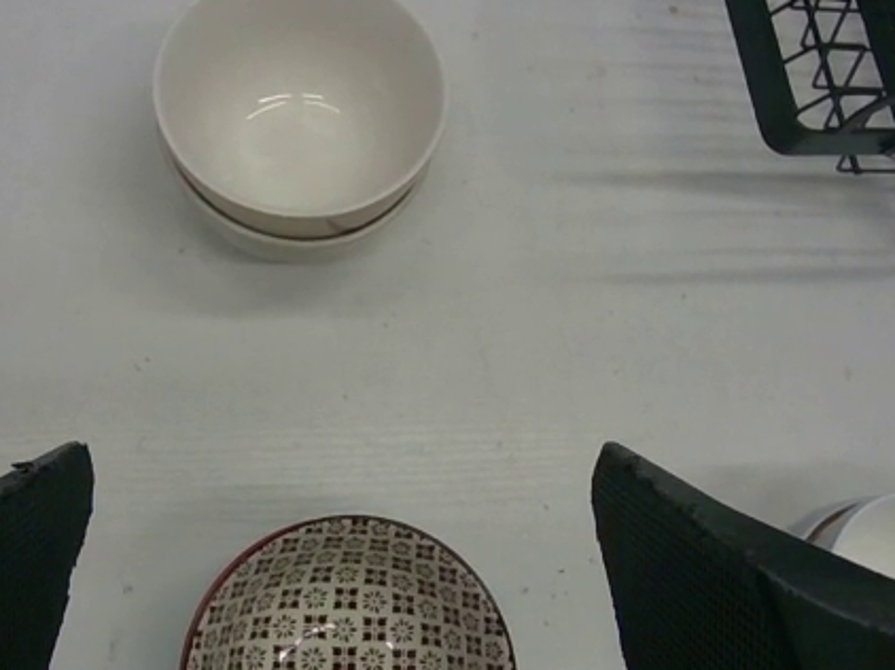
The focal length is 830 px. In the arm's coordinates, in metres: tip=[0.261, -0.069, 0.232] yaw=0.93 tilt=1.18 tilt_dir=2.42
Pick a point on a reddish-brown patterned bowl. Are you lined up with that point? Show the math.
Reddish-brown patterned bowl: at (348, 662)
Spot straight below the gripper: (266, 578)
Offset right in the picture ≈ 0.037 m
Offset up in the picture ≈ -0.029 m
Picture right, in the arm's axes = (cos(yaw), sin(yaw)) = (cos(0.93), sin(0.93)) = (0.598, 0.802)
Picture up, in the arm's axes = (-sin(yaw), cos(yaw)) = (-0.802, 0.598)
Move = offset right · picture right + offset up · picture up = 0.037 · (0.598, 0.802) + (-0.029) · (-0.802, 0.598) = (0.045, 0.012) m
Target = tip + move = (0.261, -0.069) + (0.045, 0.012) = (0.306, -0.057) m
Length of the move = √(0.045² + 0.012²) = 0.047 m
Lined up (within 0.02 m)? 0.047 ≥ 0.02, so no
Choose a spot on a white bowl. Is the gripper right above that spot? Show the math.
White bowl: at (295, 79)
Spot straight below the gripper: (266, 578)
Offset right in the picture ≈ 0.005 m
Offset up in the picture ≈ 0.228 m
Picture right, in the arm's axes = (cos(yaw), sin(yaw)) = (cos(0.93), sin(0.93)) = (0.598, 0.802)
Picture up, in the arm's axes = (-sin(yaw), cos(yaw)) = (-0.802, 0.598)
Move = offset right · picture right + offset up · picture up = 0.005 · (0.598, 0.802) + 0.228 · (-0.802, 0.598) = (-0.180, 0.140) m
Target = tip + move = (0.261, -0.069) + (-0.180, 0.140) = (0.081, 0.071) m
Length of the move = √((-0.180)² + 0.140²) = 0.228 m
Lined up (within 0.02 m)? 0.228 ≥ 0.02, so no
